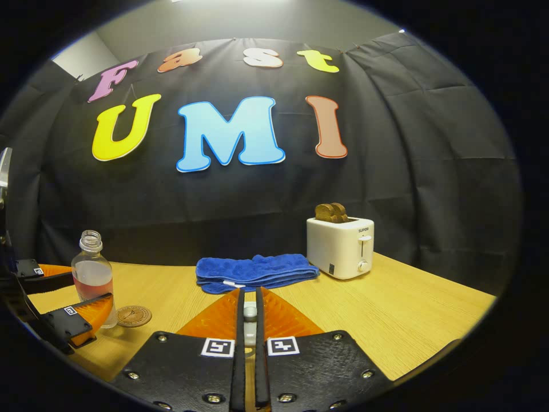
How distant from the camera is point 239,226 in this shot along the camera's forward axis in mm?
595

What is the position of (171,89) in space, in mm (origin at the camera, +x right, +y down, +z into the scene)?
(-419, -591, 545)

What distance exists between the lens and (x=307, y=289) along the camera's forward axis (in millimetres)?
398

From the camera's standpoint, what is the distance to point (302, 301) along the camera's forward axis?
339 mm

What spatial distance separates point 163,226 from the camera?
0.541 m

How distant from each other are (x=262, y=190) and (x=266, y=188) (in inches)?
0.53

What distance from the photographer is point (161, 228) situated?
53.9cm

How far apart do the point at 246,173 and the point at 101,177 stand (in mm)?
593

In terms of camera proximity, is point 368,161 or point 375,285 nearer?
point 375,285

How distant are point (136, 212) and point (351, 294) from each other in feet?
2.359

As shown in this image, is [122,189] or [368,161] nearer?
[122,189]

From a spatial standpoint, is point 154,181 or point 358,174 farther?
point 358,174

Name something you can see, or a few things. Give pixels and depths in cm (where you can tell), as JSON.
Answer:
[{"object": "water bottle", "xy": [92, 274]}, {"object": "blue towel", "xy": [253, 272], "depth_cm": 46.7}, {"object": "lid", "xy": [250, 312]}, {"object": "toaster", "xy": [340, 246], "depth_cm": 41.6}, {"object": "table", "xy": [396, 320]}, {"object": "round brown coaster", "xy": [133, 315], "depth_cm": 21.4}]

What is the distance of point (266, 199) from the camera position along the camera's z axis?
0.611m

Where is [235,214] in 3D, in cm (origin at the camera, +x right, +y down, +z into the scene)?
(-12.9, 3.3, 59.0)

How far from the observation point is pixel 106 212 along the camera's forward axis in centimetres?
48.1

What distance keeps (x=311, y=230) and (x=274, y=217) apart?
13.7 centimetres

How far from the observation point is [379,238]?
669 millimetres
